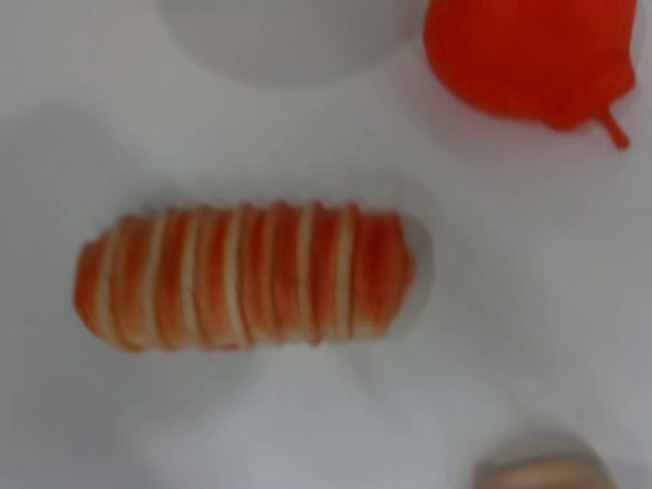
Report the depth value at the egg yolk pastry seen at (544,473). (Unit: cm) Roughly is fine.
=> 24 cm.
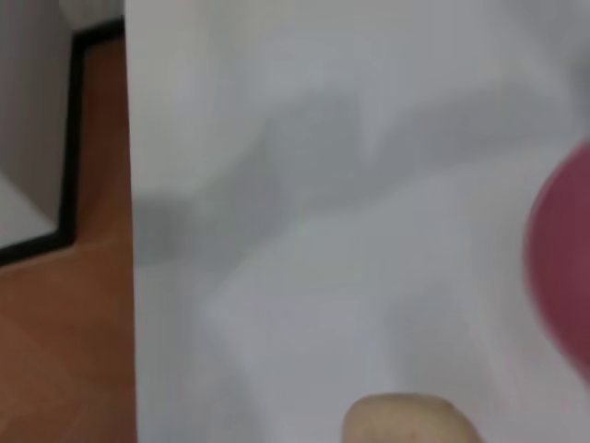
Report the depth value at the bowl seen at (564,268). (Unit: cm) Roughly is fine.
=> 35 cm.
